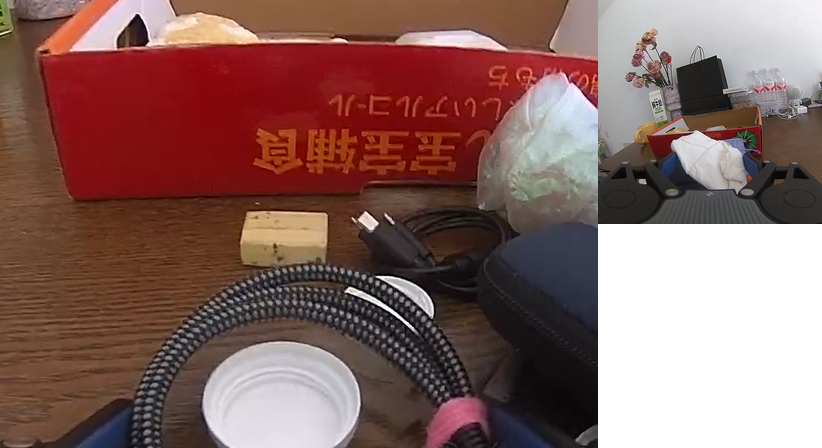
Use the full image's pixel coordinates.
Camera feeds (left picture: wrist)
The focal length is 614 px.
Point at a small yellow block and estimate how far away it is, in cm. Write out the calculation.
Position in the image: (284, 237)
Edges: (239, 238), (328, 238)
Apparent size = 328 − 239 = 89 px
Actual size ≈ 3.2 cm
Distance from the camera = focal length × actual size / apparent size = 614 × 3.2 / 89 = 22.1 cm
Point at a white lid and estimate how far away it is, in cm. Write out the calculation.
Position in the image: (281, 422)
Edges: (202, 394), (354, 431)
Apparent size = √((354 − 202)² + (431 − 394)²) = 156 px
Actual size ≈ 4.1 cm
Distance from the camera = focal length × actual size / apparent size = 614 × 4.1 / 156 = 16.1 cm
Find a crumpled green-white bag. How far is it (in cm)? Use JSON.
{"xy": [556, 154], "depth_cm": 19.3}
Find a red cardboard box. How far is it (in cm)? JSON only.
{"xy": [322, 121], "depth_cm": 24.0}
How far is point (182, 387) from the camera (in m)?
0.177
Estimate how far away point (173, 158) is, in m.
0.248
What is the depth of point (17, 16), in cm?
53.7
